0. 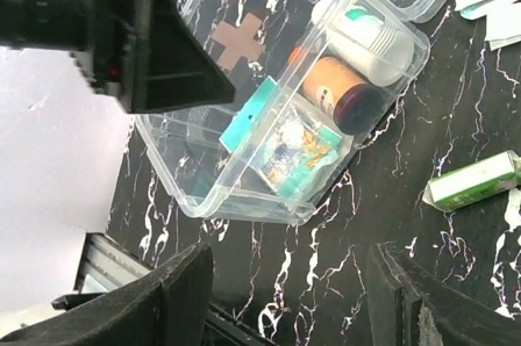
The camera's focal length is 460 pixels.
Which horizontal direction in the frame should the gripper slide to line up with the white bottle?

right

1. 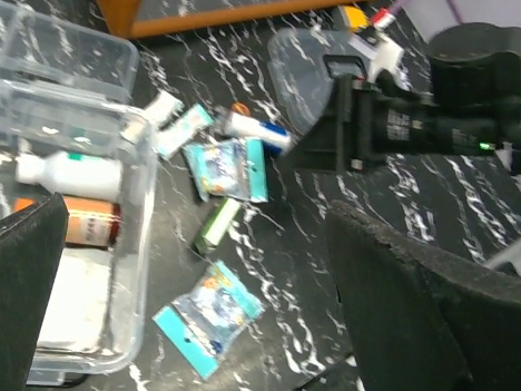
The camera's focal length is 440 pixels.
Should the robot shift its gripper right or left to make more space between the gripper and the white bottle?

right

